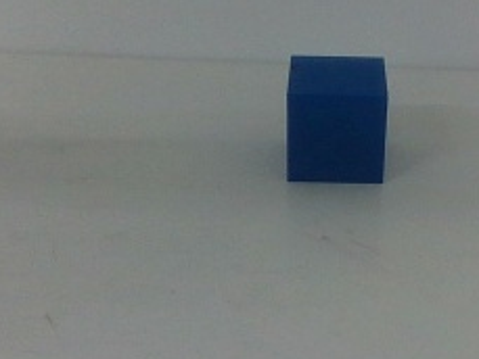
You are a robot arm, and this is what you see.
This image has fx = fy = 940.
In this image, is the blue cube narrower than 10 centimetres? Yep.
Can you tell how far the blue cube is from the camera? A rough figure will do. 47 centimetres.
